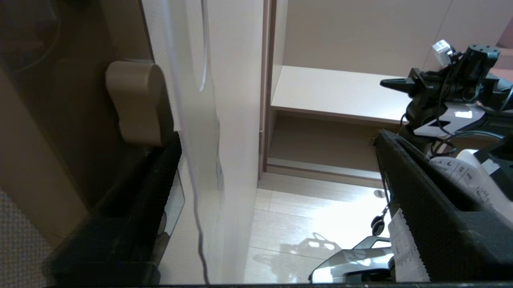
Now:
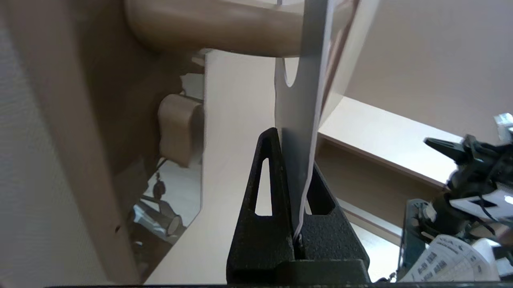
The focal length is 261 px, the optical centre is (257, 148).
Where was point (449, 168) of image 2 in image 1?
[391, 105]
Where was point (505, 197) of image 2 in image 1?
[456, 113]
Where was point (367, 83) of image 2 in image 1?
[300, 48]
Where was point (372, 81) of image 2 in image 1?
[304, 45]
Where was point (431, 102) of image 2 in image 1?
[360, 51]
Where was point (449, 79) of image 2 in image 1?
[370, 26]
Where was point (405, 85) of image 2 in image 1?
[335, 40]
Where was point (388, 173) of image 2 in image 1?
[341, 126]
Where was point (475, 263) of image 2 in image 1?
[464, 172]
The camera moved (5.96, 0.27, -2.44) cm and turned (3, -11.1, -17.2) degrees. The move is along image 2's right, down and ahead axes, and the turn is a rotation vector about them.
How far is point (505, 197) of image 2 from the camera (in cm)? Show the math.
Same point in image 1: (456, 113)
Lens distortion: small
Corrected for the turn = (456, 113) rotated by (-3, 11.1, 17.2) degrees = (550, 202)
Shift in x = 550 − 505 = 45 px
Pixels from centre = 550 − 257 = 293 px
Depth = (focal length × move right − pixels from centre × move ahead) / shift = (261 × 5.96 − 293 × (-2.44)) / 45 = (1555.56 − (-714.92)) / 45 = 2270.48 / 45 = 50.5 cm
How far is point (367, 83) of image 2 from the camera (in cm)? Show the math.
Same point in image 1: (300, 48)
Lens distortion: small
Corrected for the turn = (300, 48) rotated by (-3, 11.1, 17.2) degrees = (380, 83)
Shift in x = 380 − 367 = 13 px
Pixels from centre = 380 − 257 = 123 px
Depth = (focal length × move right − pixels from centre × move ahead) / shift = (261 × 5.96 − 123 × (-2.44)) / 13 = (1555.56 − (-300.12)) / 13 = 1855.68 / 13 = 142.7 cm
